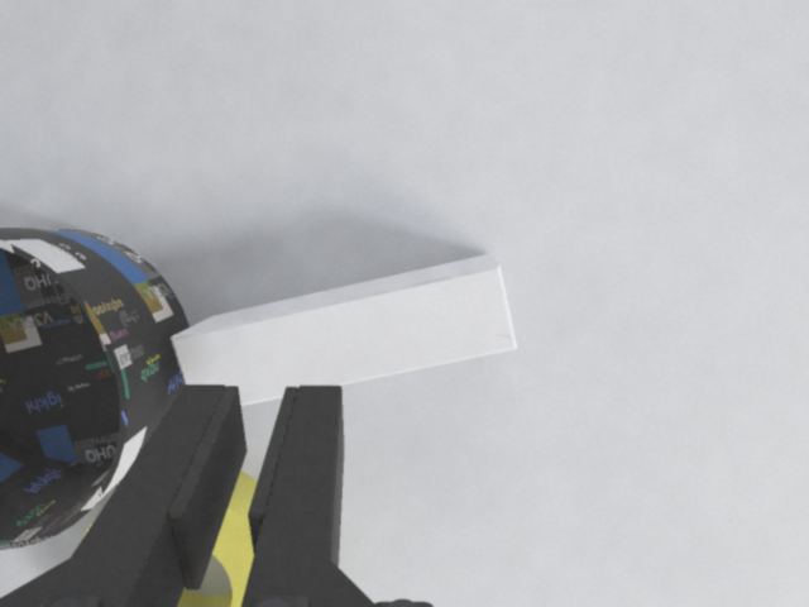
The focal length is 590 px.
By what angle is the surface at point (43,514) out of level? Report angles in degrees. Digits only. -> 87
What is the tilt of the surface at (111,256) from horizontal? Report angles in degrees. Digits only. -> 86
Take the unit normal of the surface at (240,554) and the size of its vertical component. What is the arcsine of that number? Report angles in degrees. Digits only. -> 90
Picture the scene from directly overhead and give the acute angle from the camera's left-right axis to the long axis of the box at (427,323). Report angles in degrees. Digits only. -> 13
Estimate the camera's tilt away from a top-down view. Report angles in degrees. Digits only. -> 11
